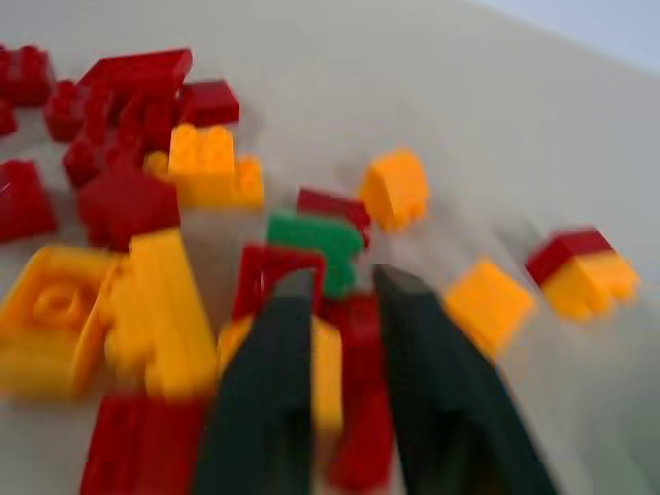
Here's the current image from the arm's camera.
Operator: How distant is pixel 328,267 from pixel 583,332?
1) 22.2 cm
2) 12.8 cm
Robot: 2
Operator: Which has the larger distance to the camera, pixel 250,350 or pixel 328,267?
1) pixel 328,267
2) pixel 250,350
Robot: 1
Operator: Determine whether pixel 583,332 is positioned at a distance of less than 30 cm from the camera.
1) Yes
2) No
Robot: 1
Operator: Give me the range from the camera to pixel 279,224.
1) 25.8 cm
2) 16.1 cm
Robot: 2
